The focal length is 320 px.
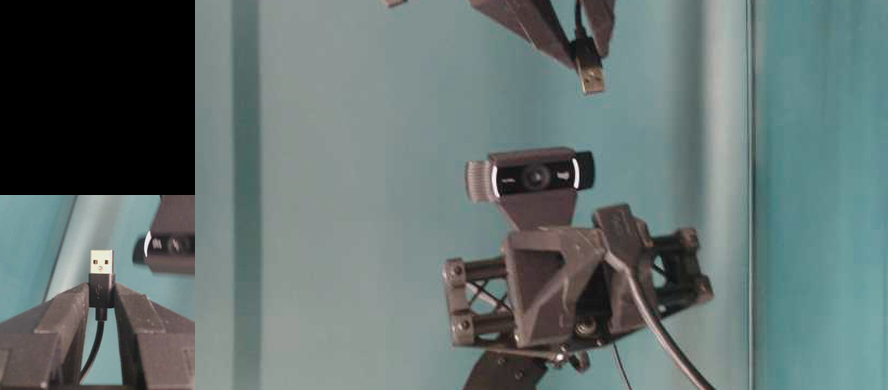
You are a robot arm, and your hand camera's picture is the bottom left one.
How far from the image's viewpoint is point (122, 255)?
0.63m

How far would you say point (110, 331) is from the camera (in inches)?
24.05

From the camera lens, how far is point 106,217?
647 mm

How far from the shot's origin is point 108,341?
0.61 metres

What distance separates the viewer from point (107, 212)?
0.65 metres

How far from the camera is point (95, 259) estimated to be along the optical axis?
0.525 feet

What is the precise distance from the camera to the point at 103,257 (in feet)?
0.53

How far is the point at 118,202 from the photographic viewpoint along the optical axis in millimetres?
652

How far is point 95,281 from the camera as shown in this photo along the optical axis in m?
0.16

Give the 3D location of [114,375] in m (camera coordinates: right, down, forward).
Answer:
(0.032, 0.157, 0.600)
